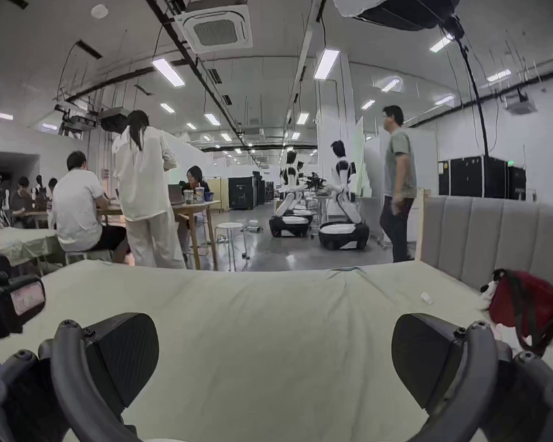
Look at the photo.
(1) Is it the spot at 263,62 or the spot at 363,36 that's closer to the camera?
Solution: spot at 363,36
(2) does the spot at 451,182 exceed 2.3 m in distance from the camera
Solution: yes
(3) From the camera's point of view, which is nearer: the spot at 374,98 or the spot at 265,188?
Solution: spot at 374,98
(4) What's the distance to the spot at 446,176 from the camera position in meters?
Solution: 3.3
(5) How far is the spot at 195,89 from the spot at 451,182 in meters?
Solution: 7.3
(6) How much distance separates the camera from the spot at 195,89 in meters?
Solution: 5.5
